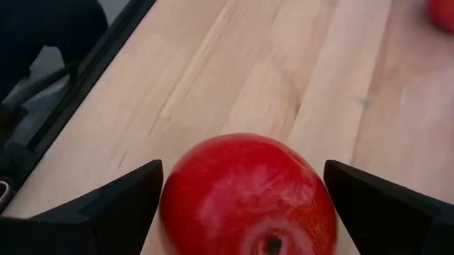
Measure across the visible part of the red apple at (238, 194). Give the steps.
Physical span ≈ 6.1 cm
Edge pixels: (162, 194), (328, 194)
Span in the image = 328 - 162 = 166 px
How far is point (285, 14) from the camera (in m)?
0.196
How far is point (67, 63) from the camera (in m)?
0.172
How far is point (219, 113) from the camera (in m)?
0.165
